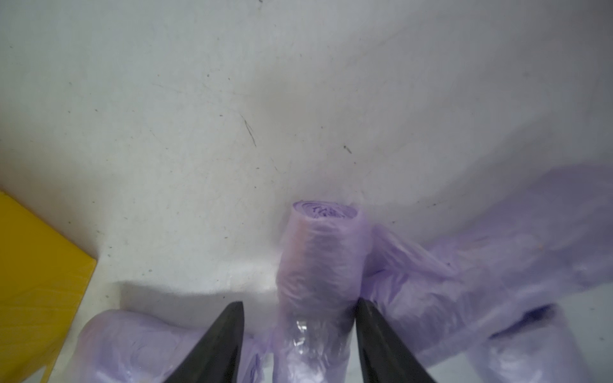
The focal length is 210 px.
Which horizontal and vertical shift centers the end effector on the lilac roll near (326, 237)? right 10mm and up 36mm
What's the z-distance of the lilac roll near (326, 237) from the camera? approximately 83mm
